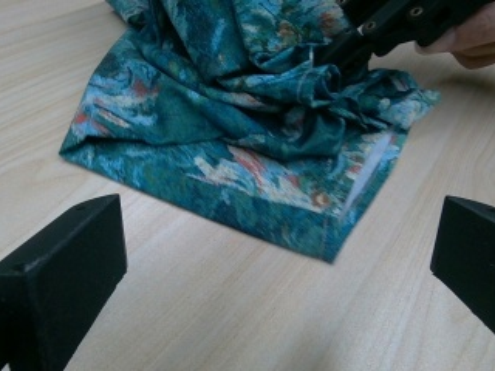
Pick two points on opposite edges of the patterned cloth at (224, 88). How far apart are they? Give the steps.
Real size ≈ 18.4 cm
Endpoints: (113, 46), (397, 155)
Size in the image = sqrt((397 - 113)^2 + (155 - 46)^2) = 304 px
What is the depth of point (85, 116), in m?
0.176
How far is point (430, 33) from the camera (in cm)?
17.9
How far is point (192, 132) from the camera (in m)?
0.181
